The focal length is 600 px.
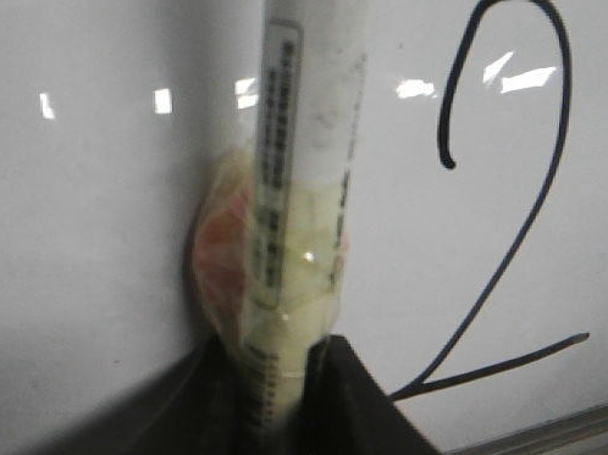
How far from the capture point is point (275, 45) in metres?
0.072

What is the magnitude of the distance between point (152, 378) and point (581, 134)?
11.6cm

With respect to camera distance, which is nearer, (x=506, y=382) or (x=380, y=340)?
(x=380, y=340)

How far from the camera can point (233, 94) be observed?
10.7 cm

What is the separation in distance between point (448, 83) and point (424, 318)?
0.186ft

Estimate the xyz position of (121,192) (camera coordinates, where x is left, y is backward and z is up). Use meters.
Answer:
(0.032, -0.103, 0.006)

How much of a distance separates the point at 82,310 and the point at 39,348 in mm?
11

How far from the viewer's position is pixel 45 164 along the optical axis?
0.322 ft

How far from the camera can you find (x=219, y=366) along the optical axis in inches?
3.86

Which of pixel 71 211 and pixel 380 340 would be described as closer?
pixel 71 211

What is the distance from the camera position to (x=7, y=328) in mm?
105

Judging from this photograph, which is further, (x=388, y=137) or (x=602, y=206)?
(x=602, y=206)

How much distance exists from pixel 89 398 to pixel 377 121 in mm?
79

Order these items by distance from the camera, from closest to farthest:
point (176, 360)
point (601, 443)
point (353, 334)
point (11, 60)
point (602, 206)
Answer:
point (11, 60) → point (176, 360) → point (353, 334) → point (602, 206) → point (601, 443)

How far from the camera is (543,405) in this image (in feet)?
0.587

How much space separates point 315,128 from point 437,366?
0.327ft

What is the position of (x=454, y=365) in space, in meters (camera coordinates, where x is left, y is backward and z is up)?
(-0.039, -0.159, -0.035)

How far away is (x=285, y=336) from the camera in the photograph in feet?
0.289

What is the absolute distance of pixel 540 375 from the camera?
0.174 meters

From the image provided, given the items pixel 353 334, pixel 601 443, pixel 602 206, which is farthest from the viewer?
pixel 601 443

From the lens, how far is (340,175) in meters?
0.081

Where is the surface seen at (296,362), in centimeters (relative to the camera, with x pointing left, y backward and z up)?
(0.1, -9.1, -2.0)
